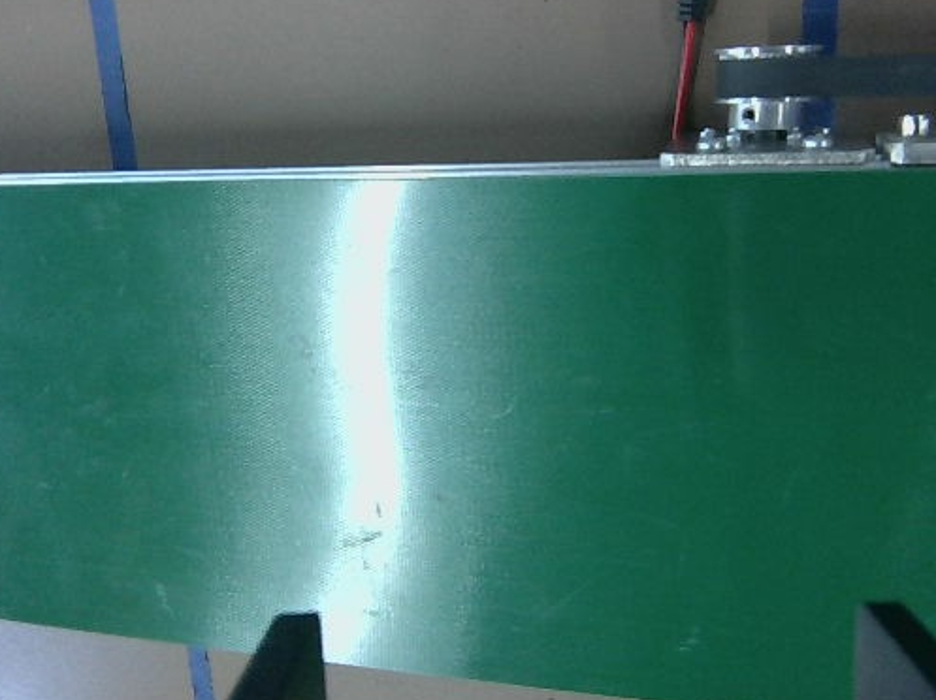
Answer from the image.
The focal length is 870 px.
Q: How much should the end effector move right or left, up or down, and forward or back to get to the silvery metal rail at [287, 174]? Give it in centimeters. No need to be exact.
A: 7 centimeters to the left, then 9 centimeters up, then 8 centimeters forward.
